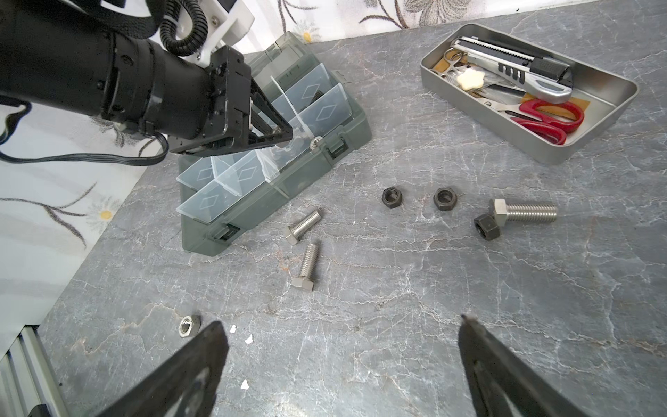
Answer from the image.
In this wrist-cam shot, is the larger silver screw at (522, 213) on the left or the right side of the fingers?
A) right B) left
A)
Going 20 centimeters along the direction the fingers point: short of the larger silver screw at (522, 213) still?
A) Yes B) No
B)
